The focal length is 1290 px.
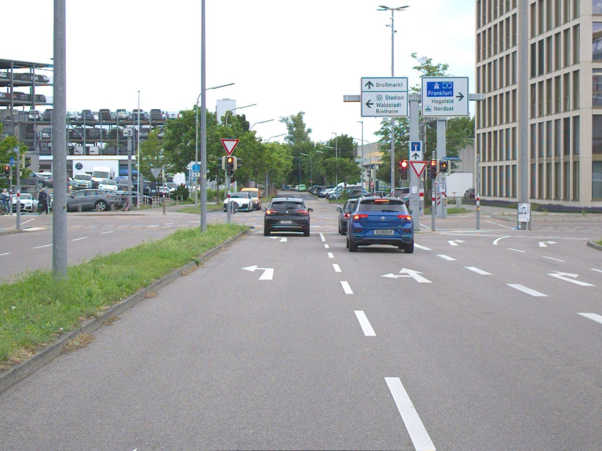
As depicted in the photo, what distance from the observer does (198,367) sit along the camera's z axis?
11.3 m

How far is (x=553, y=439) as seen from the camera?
8192 millimetres

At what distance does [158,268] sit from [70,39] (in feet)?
19.7

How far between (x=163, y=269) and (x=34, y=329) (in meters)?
9.79

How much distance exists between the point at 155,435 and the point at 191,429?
32 cm

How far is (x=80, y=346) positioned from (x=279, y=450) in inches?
194

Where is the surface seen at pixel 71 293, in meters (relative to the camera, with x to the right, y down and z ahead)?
(-2.67, 0.79, 15.02)

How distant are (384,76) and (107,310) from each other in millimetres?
43258

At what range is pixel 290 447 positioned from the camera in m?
7.80

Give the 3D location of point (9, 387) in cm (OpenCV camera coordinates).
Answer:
(-216, 120, 958)

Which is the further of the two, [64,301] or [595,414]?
[64,301]

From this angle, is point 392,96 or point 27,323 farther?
point 392,96

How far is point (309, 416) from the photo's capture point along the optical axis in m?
8.98

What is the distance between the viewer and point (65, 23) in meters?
17.2

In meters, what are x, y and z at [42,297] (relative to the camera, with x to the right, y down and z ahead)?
(-3.15, 0.88, 15.73)

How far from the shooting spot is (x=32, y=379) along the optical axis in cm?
1024

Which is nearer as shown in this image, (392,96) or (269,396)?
(269,396)

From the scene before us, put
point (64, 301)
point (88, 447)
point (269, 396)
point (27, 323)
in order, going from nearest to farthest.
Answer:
point (88, 447) → point (269, 396) → point (27, 323) → point (64, 301)

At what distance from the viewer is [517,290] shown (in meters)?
21.3

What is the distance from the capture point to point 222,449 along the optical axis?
7.77 metres

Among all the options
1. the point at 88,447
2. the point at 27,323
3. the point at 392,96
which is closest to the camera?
the point at 88,447

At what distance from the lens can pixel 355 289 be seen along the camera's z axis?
2073cm

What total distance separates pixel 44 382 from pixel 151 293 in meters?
7.55
